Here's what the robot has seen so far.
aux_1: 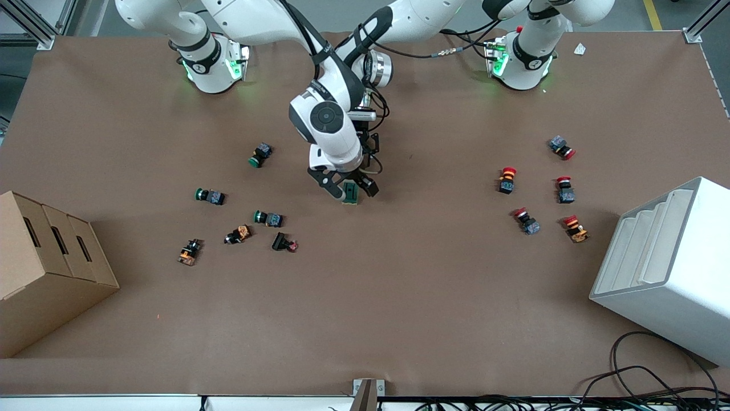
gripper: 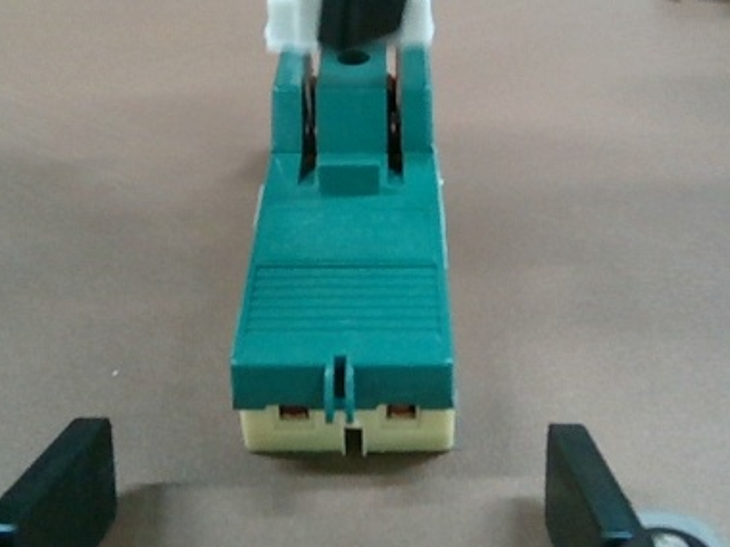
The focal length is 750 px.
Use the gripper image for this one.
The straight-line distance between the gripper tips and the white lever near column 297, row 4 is 0.114 metres.
